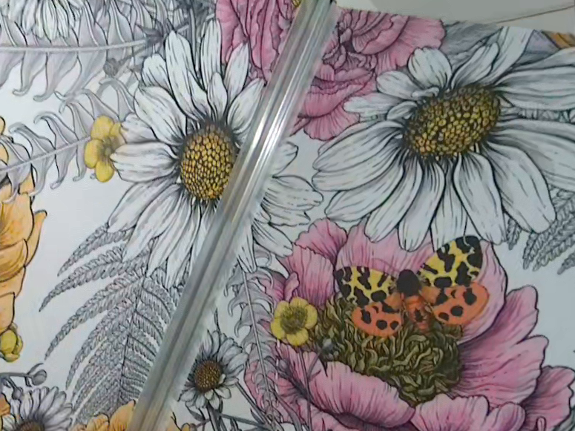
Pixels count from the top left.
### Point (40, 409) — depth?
Seen from the camera, point (40, 409) lies at a depth of 56.2 centimetres.

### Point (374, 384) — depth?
Seen from the camera, point (374, 384) lies at a depth of 63.9 centimetres.

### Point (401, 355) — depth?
Seen from the camera, point (401, 355) lies at a depth of 63.4 centimetres.

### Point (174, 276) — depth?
Seen from the camera, point (174, 276) lies at a depth of 70.1 centimetres.

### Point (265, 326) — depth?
Seen from the camera, point (265, 326) lies at a depth of 70.3 centimetres.

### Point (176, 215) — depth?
Seen from the camera, point (176, 215) lies at a depth of 65.8 centimetres.

